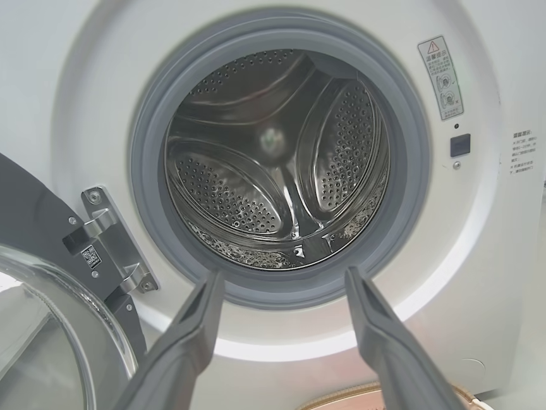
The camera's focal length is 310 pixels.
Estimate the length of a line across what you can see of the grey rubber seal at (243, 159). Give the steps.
Physical size ≈ 29.2 cm
Edge pixels: (131, 159), (429, 159)
Apparent size = 429 - 131 = 298 px
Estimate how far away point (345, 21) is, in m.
0.26
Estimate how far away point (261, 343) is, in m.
0.41
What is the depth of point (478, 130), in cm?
30.4
